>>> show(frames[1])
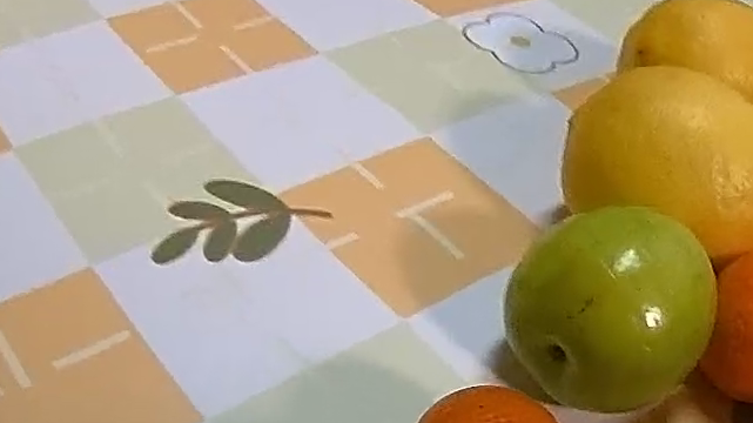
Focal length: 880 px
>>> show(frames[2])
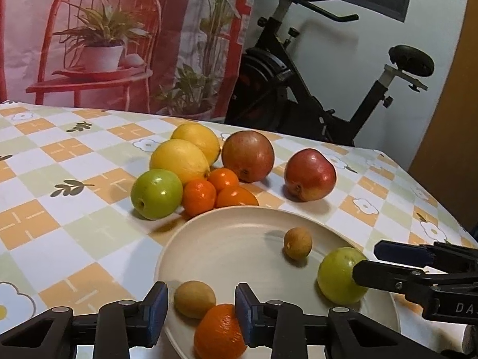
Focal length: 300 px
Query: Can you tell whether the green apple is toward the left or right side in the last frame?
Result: Left
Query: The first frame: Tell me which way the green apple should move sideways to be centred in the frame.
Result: Left
